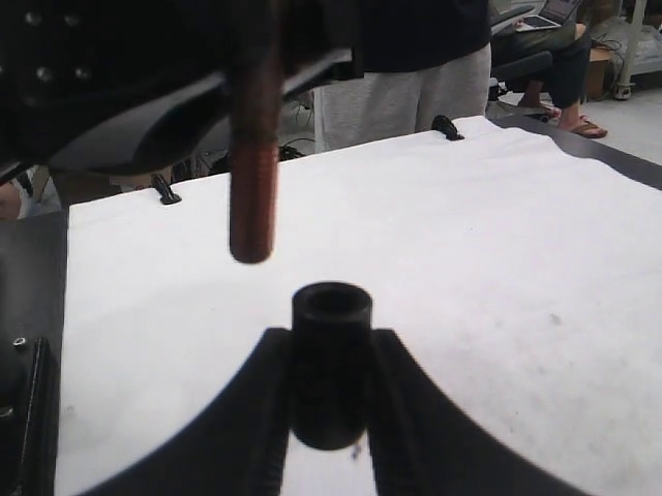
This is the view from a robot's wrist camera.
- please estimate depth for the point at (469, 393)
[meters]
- Looks like 0.329 m.
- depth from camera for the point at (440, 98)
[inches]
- It's about 33.5 in away.
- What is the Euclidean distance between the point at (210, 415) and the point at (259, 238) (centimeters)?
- I'd say 3.5 cm.
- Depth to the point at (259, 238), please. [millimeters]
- The camera is 101 mm from the point at (259, 238).
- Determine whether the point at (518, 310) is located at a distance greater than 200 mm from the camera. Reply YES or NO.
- YES
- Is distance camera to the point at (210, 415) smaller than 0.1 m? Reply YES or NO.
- YES
